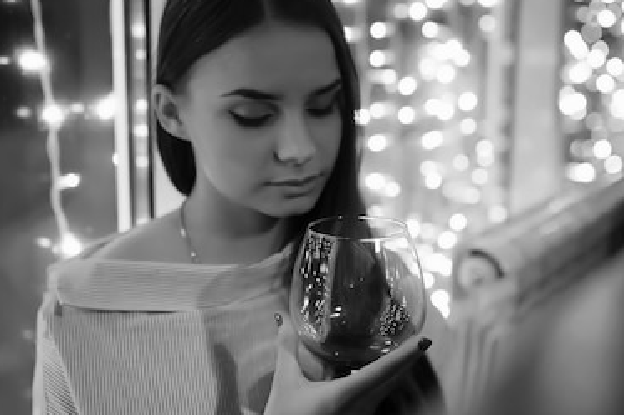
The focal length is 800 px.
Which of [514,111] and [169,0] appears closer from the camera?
[169,0]

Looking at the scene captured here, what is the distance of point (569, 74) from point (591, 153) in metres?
0.41

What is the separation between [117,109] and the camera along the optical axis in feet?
4.18

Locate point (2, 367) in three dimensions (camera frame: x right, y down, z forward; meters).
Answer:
(-0.47, 0.24, 1.20)

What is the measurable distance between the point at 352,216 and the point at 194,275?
0.19 meters

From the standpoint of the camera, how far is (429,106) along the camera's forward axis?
269 cm

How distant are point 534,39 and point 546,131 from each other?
357 mm

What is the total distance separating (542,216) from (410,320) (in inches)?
53.5

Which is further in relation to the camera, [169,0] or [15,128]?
[15,128]

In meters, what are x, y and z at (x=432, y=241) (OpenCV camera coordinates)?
(0.42, 0.12, 2.78)

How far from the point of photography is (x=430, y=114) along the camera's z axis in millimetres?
2695

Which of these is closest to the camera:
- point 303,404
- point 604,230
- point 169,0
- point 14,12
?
point 303,404

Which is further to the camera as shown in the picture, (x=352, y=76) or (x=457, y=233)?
(x=457, y=233)

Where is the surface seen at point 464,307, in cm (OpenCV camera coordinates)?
(33, 22, 176)

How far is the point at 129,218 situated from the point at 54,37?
306 mm

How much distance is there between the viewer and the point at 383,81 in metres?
2.37

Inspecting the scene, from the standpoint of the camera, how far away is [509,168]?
324 cm

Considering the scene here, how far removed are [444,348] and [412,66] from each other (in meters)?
1.62

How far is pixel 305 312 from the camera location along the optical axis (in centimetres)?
72

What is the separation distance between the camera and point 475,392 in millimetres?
1537

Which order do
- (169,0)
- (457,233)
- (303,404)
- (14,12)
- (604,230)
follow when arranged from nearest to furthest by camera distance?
(303,404) → (169,0) → (14,12) → (604,230) → (457,233)

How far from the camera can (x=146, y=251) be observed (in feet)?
2.97

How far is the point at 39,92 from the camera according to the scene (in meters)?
1.19
